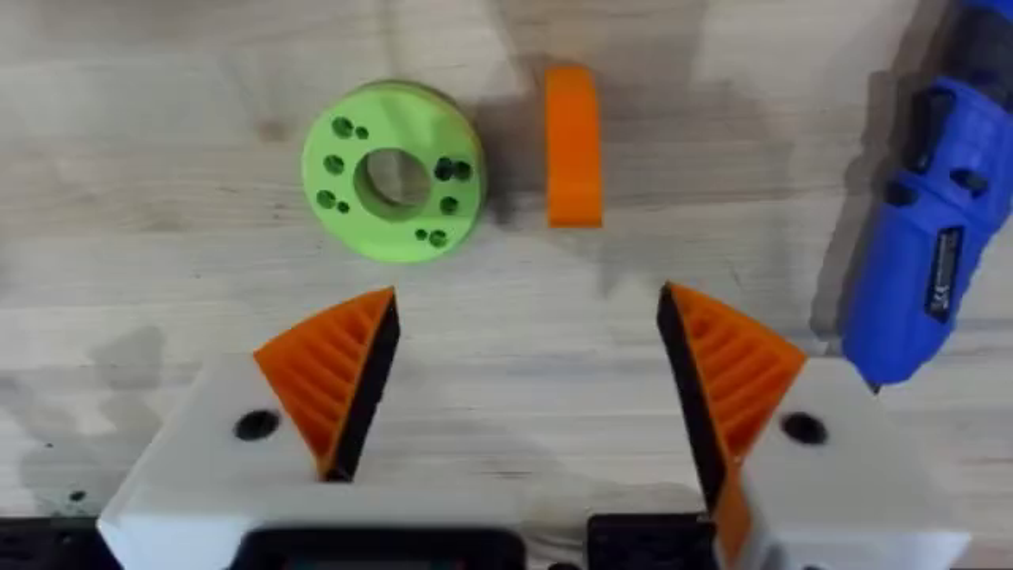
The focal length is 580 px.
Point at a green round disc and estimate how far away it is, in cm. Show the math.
Position in the image: (391, 116)
Endpoints: (303, 172), (483, 172)
Span in the image = 483 − 303 = 180 px
Physical span ≈ 8.6 cm
Distance = focal length × physical span / span in the image = 580 × 8.6 / 180 = 27.7 cm
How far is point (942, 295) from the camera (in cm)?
26.6
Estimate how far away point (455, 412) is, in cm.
37.7
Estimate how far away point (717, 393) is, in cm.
11.8
